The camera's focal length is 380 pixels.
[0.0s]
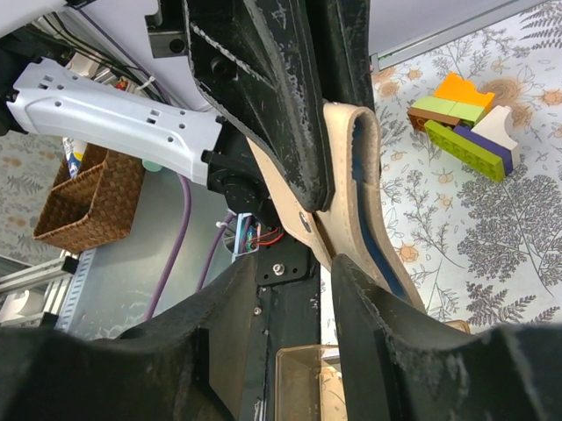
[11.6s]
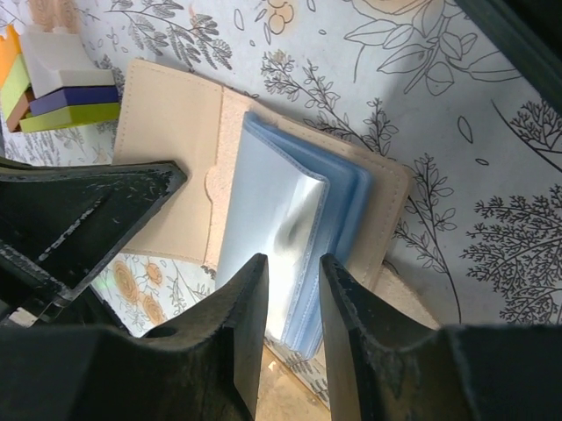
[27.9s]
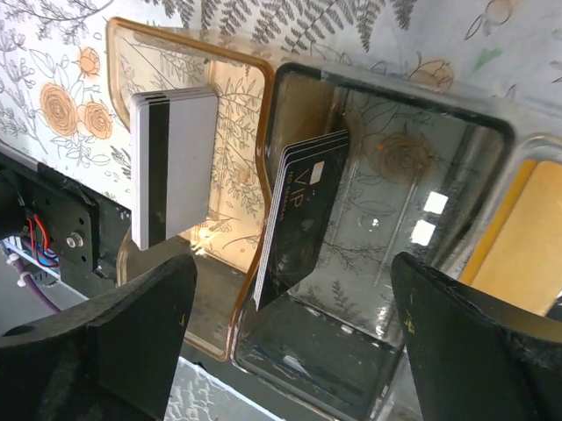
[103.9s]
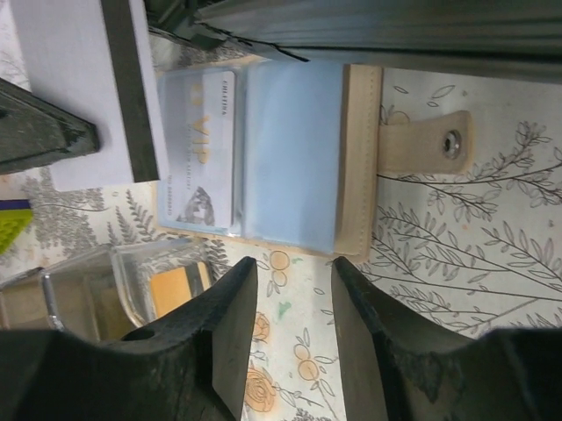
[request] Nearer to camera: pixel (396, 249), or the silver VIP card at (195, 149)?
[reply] pixel (396, 249)
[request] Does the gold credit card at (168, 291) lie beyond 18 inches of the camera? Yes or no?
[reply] no
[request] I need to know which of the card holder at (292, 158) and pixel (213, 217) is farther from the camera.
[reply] Pixel (213, 217) is deeper.
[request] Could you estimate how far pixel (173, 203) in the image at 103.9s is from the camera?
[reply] Roughly 9.3 inches.
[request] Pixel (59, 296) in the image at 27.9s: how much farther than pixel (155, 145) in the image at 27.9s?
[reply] My estimate is 7.9 inches.
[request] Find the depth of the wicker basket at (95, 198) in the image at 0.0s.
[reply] It's about 24.7 inches away.
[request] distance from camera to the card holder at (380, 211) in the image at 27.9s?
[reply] Maybe 8.1 inches.
